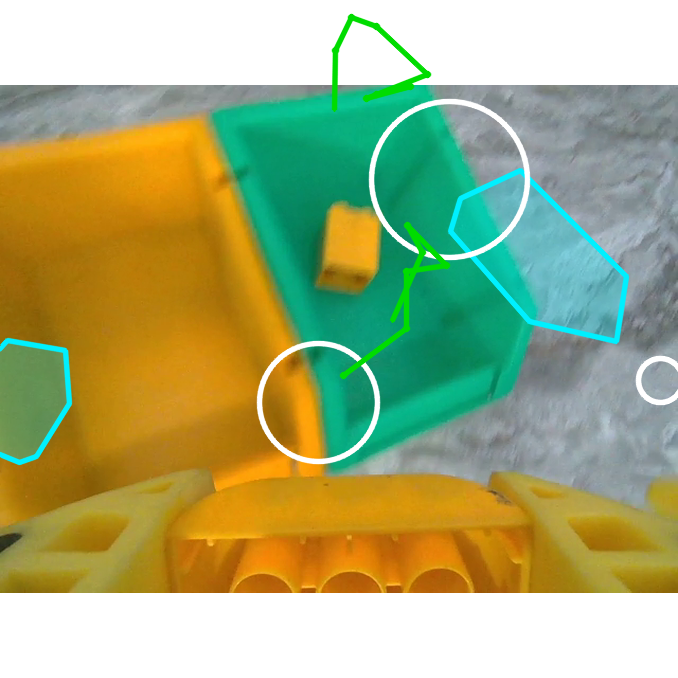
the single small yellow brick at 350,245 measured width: 3.3 cm
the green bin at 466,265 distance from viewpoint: 23.4 cm
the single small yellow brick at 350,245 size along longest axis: 5.2 cm
